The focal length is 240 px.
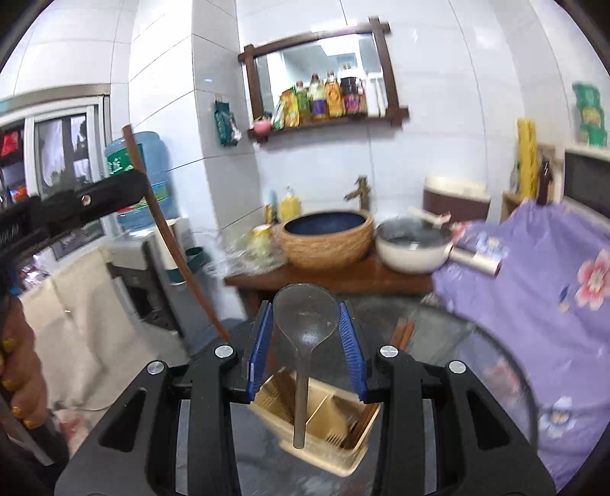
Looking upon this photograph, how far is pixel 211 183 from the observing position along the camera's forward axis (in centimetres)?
85.5

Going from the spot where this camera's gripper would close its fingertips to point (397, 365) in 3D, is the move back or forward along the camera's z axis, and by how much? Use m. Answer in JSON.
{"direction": "back", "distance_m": 0.060}

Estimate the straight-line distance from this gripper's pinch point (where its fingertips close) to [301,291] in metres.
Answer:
0.01

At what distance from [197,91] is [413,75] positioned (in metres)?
0.94

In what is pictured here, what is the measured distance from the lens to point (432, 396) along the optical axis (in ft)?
0.20

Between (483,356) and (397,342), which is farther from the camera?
(483,356)

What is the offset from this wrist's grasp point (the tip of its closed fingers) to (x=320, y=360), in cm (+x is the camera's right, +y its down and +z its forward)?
(3.3, 21.5, 34.5)

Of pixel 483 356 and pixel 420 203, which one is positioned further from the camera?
pixel 420 203

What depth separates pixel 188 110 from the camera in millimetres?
737

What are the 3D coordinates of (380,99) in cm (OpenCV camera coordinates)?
(32.5, -63.4, 83.1)

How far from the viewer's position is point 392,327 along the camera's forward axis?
52.6 cm

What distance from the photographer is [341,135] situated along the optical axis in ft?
3.29

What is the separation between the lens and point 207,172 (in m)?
0.83

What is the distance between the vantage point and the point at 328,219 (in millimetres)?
1065

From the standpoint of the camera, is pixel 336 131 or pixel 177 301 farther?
pixel 336 131

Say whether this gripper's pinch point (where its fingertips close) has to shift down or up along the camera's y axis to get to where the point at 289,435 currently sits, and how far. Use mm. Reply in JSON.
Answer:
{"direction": "down", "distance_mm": 192}

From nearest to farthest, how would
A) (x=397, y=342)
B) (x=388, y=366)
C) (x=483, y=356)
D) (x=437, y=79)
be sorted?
(x=388, y=366)
(x=397, y=342)
(x=483, y=356)
(x=437, y=79)

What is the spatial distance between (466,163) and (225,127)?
3.591ft

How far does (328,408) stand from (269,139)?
1161mm

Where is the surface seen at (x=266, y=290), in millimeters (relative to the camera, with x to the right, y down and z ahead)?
(-159, 186, 956)

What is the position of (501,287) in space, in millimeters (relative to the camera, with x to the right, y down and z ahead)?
(575, 120, 497)

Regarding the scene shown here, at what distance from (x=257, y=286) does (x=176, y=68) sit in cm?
100.4

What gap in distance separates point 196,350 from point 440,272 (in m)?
1.05

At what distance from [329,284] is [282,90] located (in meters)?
0.96

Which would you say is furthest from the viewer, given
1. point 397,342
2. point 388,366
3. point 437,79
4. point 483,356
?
point 437,79

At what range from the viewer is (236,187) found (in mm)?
1024

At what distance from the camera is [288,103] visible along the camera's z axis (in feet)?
3.05
